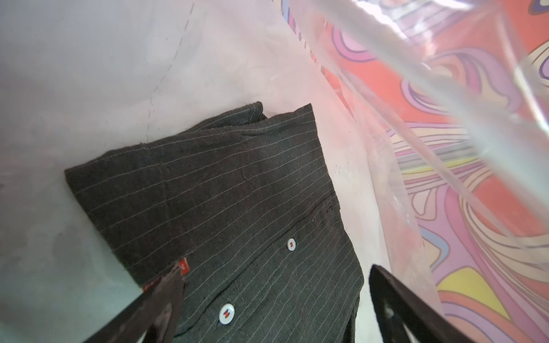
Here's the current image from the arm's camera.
The remaining forward travel before the fingers are even with the shirt at (222, 193) is 6.7 cm.
The shirt at (222, 193) lies to the gripper's left.
The end-effector-frame vertical offset from the gripper line to the shirt at (222, 193) comes out to 0.2 cm up.
